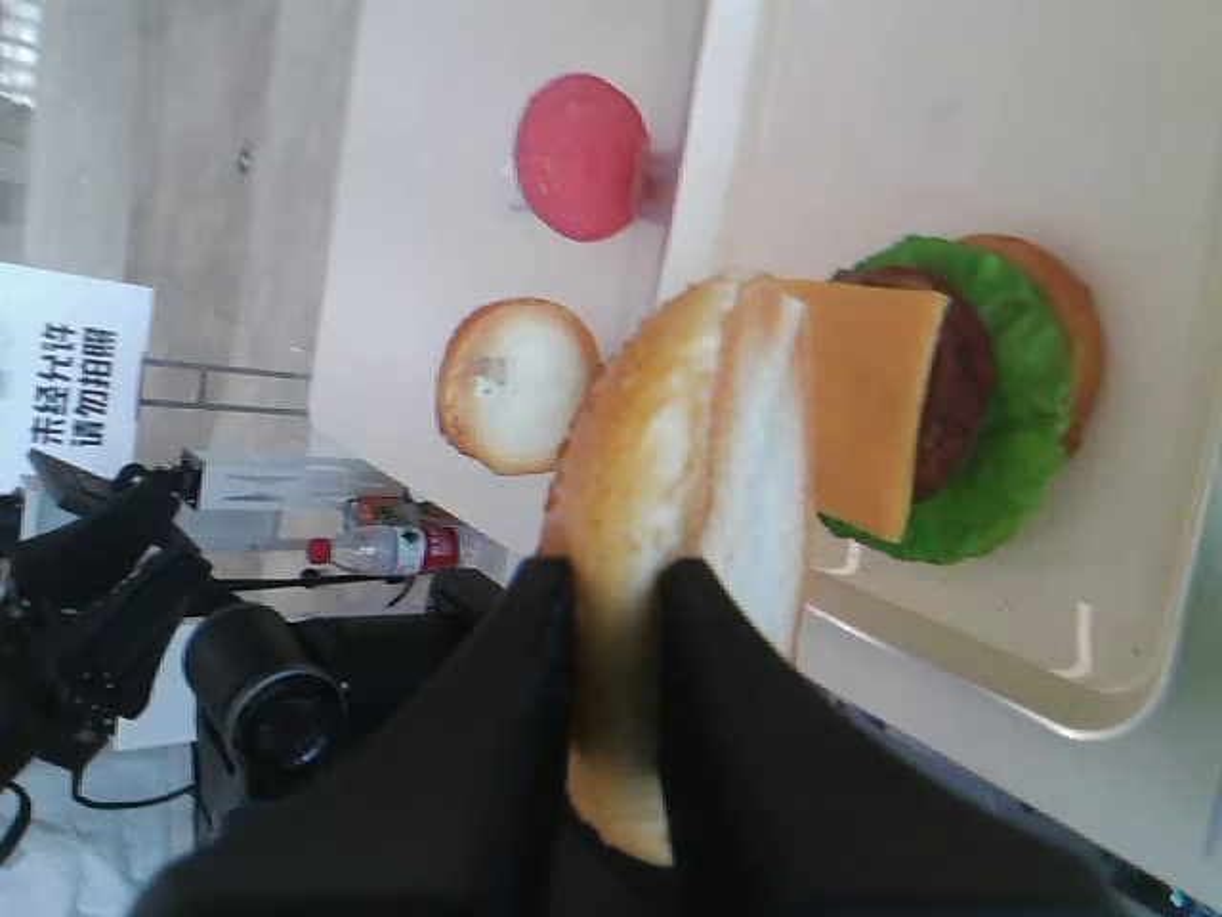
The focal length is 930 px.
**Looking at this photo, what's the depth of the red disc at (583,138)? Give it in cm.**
46.0 cm

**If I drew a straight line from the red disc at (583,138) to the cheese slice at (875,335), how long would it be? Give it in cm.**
20.5 cm

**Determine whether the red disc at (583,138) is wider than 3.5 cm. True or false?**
true

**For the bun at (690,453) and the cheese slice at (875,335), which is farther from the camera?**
the cheese slice

